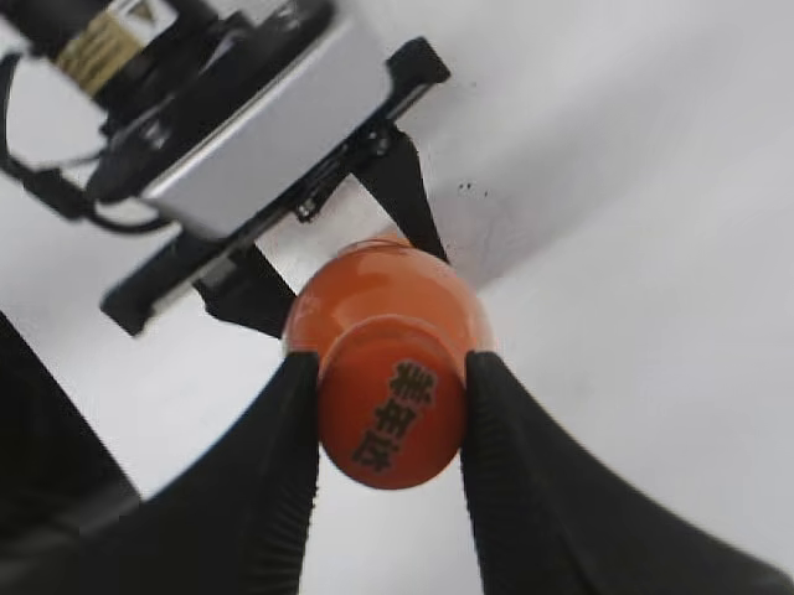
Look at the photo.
Question: How far ahead of the fingertips, along the gripper's axis, is the label at pixel 128,25? [cm] Reply in plain English.
Answer: 11.5 cm ahead.

Question: What is the lateral distance, with direction, from the gripper tips to the label at pixel 128,25? [cm] Reply in plain English.
Answer: For the label at pixel 128,25: 8.3 cm to the left.

Question: Given the wrist camera frame, should the end effector be moved up or down to point directly at the label at pixel 128,25? Reply in plain English.
Answer: Up from the camera's view.

